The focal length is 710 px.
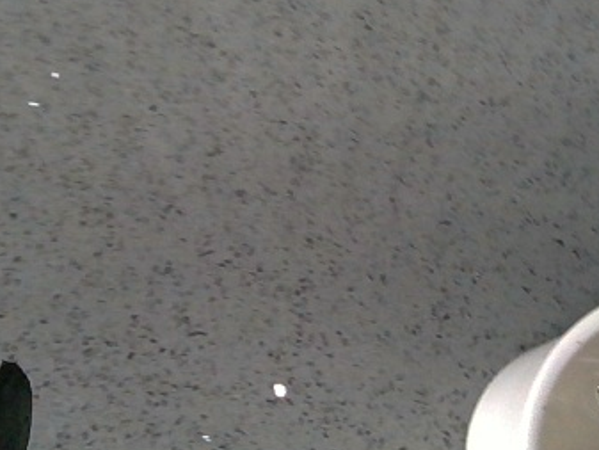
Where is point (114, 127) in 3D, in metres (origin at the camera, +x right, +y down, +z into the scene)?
(-0.077, -0.041, 0.292)

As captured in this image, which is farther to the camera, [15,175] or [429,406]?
[15,175]

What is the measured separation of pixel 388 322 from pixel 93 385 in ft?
0.367

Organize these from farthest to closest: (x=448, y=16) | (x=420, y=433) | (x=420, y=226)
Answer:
(x=448, y=16), (x=420, y=226), (x=420, y=433)

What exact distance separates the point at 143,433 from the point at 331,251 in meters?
0.097

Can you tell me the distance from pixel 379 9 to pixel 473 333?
0.467 feet

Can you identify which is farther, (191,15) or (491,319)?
(191,15)

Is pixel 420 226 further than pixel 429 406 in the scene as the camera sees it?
Yes

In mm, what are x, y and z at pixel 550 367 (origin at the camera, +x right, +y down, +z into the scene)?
(60, 34, 174)

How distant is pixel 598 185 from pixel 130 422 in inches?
7.83

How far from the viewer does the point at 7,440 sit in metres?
0.089

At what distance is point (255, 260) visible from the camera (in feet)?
0.894

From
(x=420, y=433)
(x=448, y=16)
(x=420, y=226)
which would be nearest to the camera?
(x=420, y=433)

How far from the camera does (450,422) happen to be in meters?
0.255

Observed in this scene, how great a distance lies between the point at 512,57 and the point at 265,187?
4.57 inches

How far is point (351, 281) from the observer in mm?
270

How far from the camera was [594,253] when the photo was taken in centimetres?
27.4

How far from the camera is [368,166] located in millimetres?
285

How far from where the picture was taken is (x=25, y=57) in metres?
0.304

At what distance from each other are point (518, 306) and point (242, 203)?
111 millimetres

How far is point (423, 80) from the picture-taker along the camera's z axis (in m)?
0.297

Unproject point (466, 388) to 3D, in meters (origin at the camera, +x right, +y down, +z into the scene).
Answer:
(0.060, 0.059, 0.259)

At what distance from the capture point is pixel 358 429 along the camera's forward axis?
0.254 metres
